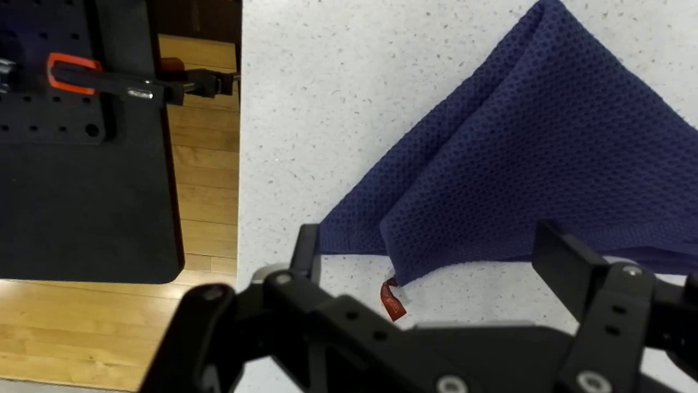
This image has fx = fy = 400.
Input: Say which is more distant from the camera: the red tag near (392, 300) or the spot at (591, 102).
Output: red tag near (392, 300)
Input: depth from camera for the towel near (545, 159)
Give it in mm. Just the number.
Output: 261
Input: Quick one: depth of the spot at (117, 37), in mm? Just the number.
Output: 336
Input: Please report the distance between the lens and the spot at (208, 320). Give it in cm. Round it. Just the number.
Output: 10
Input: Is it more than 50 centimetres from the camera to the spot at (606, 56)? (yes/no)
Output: No
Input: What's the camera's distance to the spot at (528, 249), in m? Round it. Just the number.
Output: 0.29
